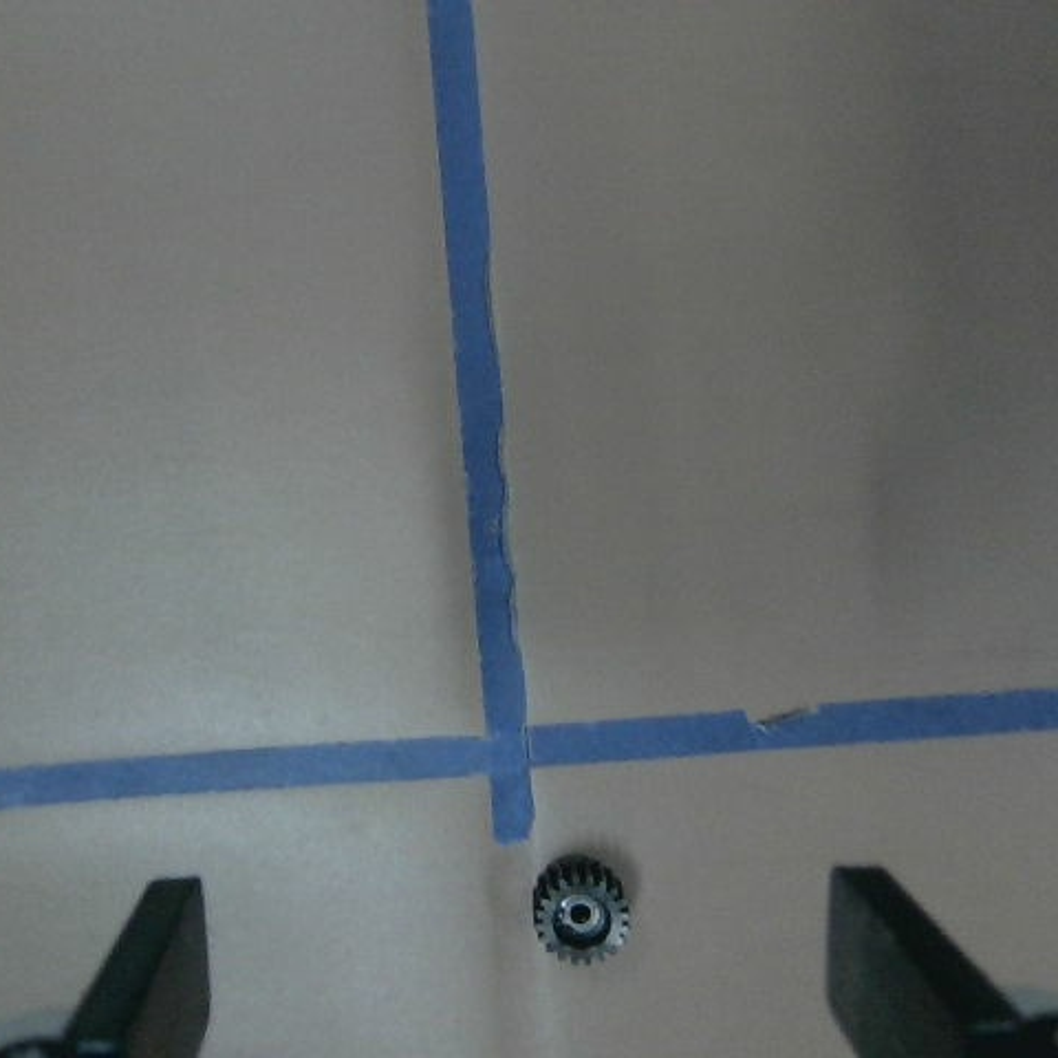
the small black bearing gear at column 578, row 898 span across:
2.2 cm
